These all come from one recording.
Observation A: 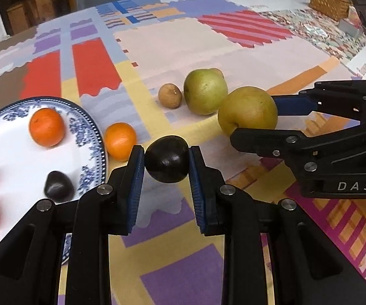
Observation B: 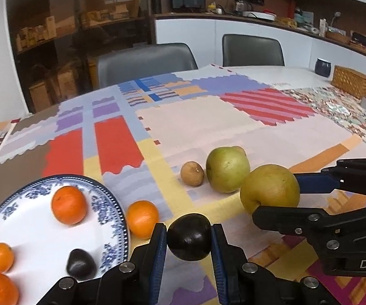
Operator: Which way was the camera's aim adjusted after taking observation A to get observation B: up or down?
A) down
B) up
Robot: B
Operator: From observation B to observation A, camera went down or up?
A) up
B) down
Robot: B
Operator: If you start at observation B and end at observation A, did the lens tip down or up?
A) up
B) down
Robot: B
